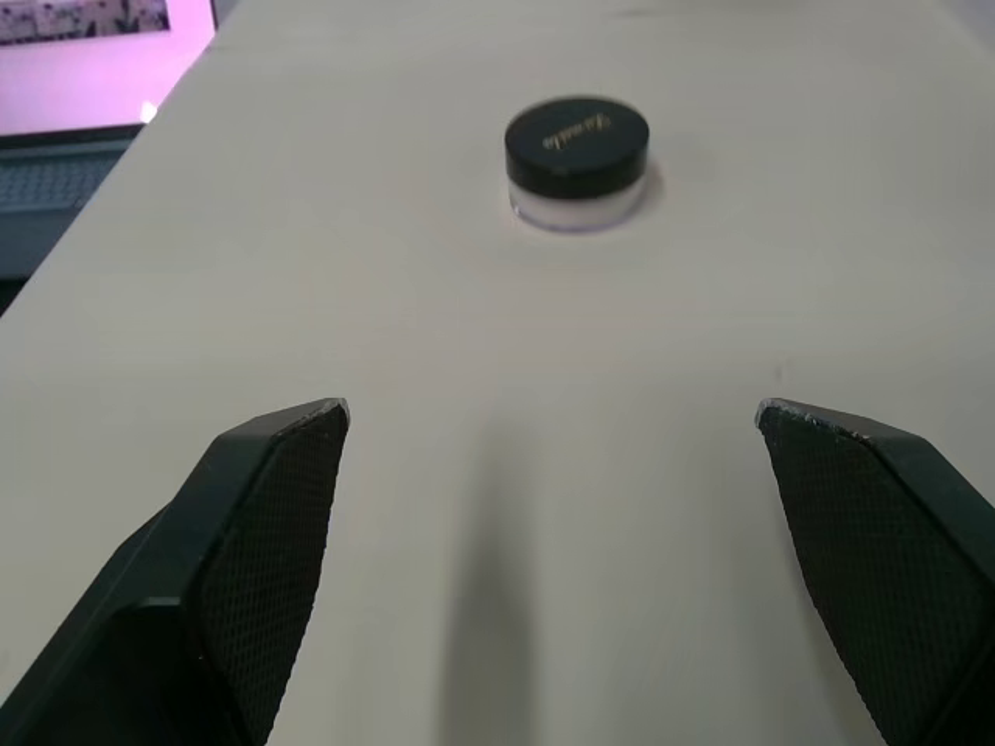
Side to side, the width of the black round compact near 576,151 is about 0.049 metres.
